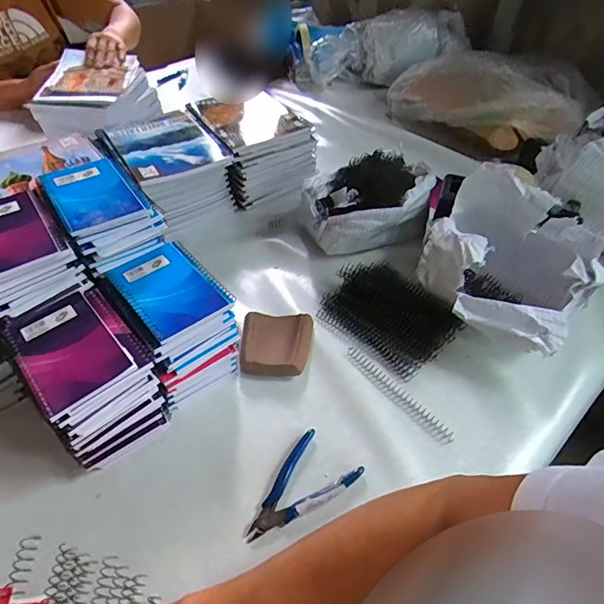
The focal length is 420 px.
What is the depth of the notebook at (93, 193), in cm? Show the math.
Edges: (39, 177), (147, 215)
Physical span ≈ 13.1 cm
Apparent span = √((147 − 39)² + (215 − 177)²) = 114 px
Distance from the camera = focal length × physical span / apparent span = 420 × 13.1 / 114 = 48.3 cm
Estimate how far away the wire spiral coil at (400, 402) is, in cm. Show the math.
Edges: (348, 350), (451, 442)
Physical span ≈ 16.4 cm
Apparent span = √((451 − 348)² + (442 − 350)²) = 138 px
Distance from the camera = focal length × physical span / apparent span = 420 × 16.4 / 138 = 49.9 cm
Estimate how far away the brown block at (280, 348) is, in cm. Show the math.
Edges: (240, 345), (311, 344)
Physical span ≈ 9.1 cm
Apparent span = √((311 − 240)² + (345 − 344)²) = 71 px
Distance from the camera = focal length × physical span / apparent span = 420 × 9.1 / 71 = 53.8 cm
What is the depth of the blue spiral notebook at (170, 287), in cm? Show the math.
Edges: (143, 254), (194, 324)
Physical span ≈ 9.5 cm
Apparent span = √((194 − 143)² + (324 − 254)²) = 87 px
Distance from the camera = focal length × physical span / apparent span = 420 × 9.5 / 87 = 45.9 cm
